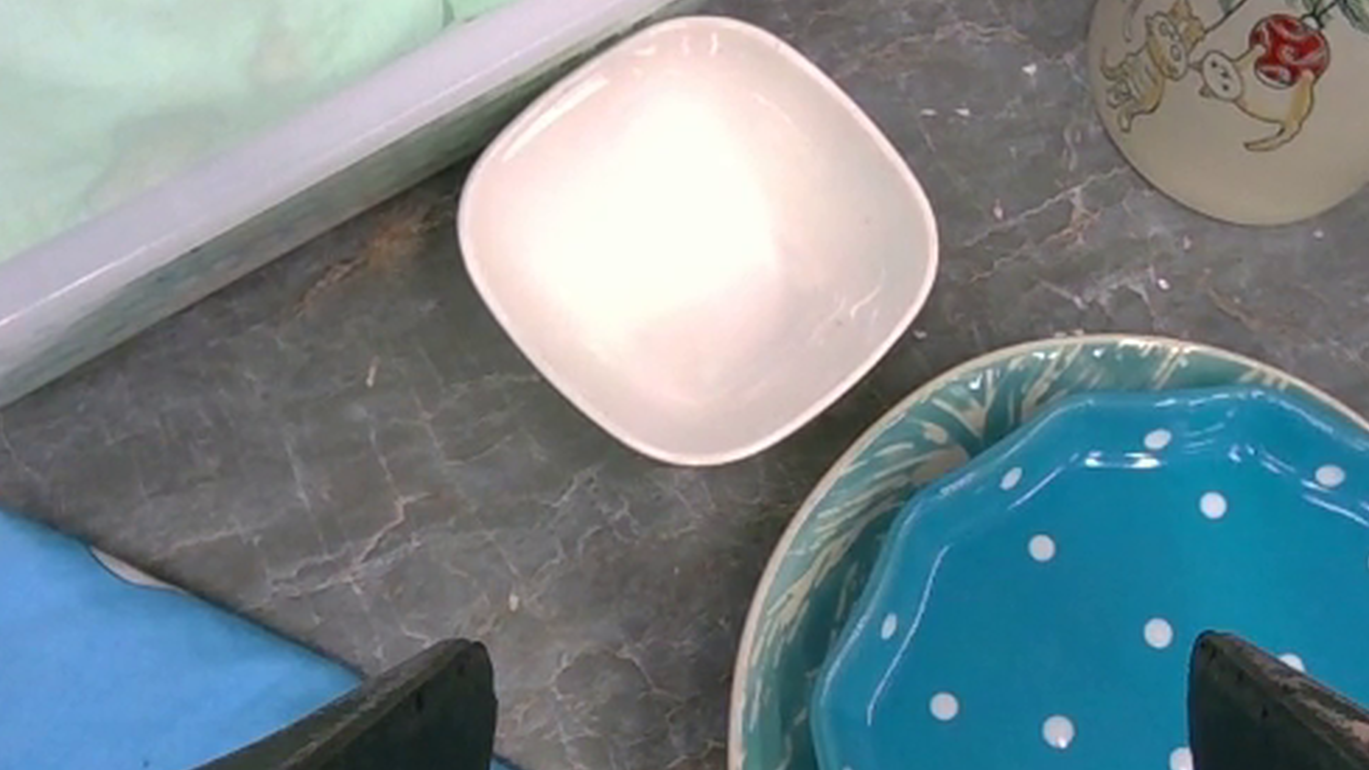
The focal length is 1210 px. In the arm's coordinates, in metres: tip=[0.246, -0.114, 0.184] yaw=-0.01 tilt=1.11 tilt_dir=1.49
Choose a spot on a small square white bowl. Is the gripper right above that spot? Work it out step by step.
Small square white bowl: at (695, 205)
Where the gripper would land: (753, 725)
Gap right in the picture ~ -0.017 m
Gap up in the picture ~ 0.135 m
Picture right, in the arm's axes = (cos(yaw), sin(yaw)) = (cos(-0.01), sin(-0.01)) = (1.000, -0.010)
Picture up, in the arm's axes = (-sin(yaw), cos(yaw)) = (0.010, 1.000)
Move = gap right * picture right + gap up * picture up = -0.017 * (1.000, -0.010) + 0.135 * (0.010, 1.000) = (-0.016, 0.135) m
Target = tip + move = (0.246, -0.114) + (-0.016, 0.135) = (0.230, 0.021) m
Distance to move = sqrt((-0.016)**2 + 0.135**2) = 0.136 m
Lined up (within 0.02 m)? 0.136 >= 0.02, so no
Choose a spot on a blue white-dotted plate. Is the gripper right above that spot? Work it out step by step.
Blue white-dotted plate: at (1182, 513)
Where the gripper would land: (753, 725)
Gap right in the picture ~ 0.111 m
Gap up in the picture ~ 0.055 m
Picture right, in the arm's axes = (cos(yaw), sin(yaw)) = (cos(-0.01), sin(-0.01)) = (1.000, -0.010)
Picture up, in the arm's axes = (-sin(yaw), cos(yaw)) = (0.010, 1.000)
Move = gap right * picture right + gap up * picture up = 0.111 * (1.000, -0.010) + 0.055 * (0.010, 1.000) = (0.112, 0.054) m
Target = tip + move = (0.246, -0.114) + (0.112, 0.054) = (0.358, -0.060) m
Distance to move = sqrt(0.112**2 + 0.054**2) = 0.124 m
Lined up (within 0.02 m)? 0.124 >= 0.02, so no
